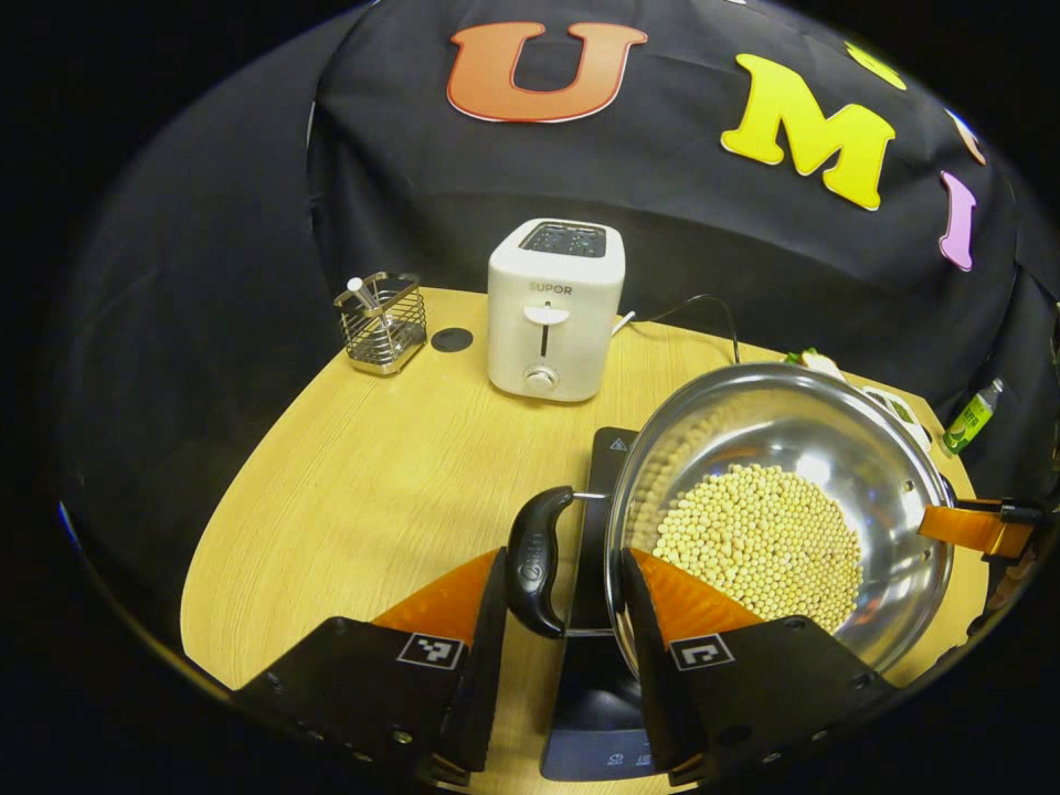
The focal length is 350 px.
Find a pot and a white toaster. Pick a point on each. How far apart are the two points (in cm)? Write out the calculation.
Pot: pixel (769, 412), depth: about 21.9 cm
White toaster: pixel (558, 261), depth: about 26.6 cm
Gap in the image plane: about 20.3 cm
Depth gap = 26.6 - 21.9 = 4.7 cm
Straight-line distance = sqrt(gap in the image plane^2 + depth gap^2) = sqrt(20.3^2 + 4.7^2) = 20.8 cm
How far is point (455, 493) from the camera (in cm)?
26.9
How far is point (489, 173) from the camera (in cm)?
43.2
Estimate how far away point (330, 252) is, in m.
0.488
